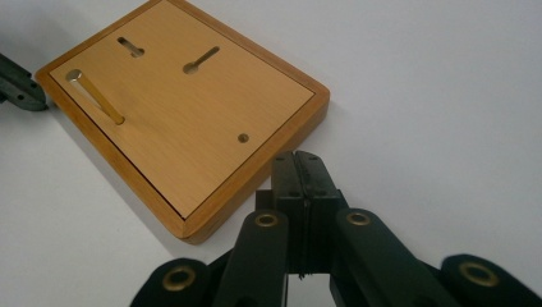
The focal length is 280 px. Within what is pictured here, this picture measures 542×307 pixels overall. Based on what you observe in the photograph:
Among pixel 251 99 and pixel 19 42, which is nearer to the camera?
pixel 251 99

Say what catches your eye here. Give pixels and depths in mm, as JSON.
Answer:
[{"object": "wooden board", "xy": [192, 128], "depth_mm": 165}]

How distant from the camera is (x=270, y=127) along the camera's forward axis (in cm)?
16.1

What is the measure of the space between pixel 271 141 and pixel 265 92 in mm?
35

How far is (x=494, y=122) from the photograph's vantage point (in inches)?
6.96

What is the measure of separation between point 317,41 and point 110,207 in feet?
0.616

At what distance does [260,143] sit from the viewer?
6.14 inches

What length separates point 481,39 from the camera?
20.9 centimetres

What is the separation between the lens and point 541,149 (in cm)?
16.7

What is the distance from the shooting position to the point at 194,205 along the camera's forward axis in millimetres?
143

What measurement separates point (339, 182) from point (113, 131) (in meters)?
0.139

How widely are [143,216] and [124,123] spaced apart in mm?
58

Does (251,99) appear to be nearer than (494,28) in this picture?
Yes

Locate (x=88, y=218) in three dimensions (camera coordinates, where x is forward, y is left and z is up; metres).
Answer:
(0.165, 0.109, -0.039)

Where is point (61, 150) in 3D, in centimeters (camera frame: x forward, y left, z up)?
(18.8, 14.3, 0.2)

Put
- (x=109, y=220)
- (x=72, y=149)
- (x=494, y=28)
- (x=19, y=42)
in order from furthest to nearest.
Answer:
(x=19, y=42) → (x=494, y=28) → (x=72, y=149) → (x=109, y=220)

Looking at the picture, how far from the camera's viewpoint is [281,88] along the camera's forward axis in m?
0.173

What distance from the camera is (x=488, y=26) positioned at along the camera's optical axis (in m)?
0.214
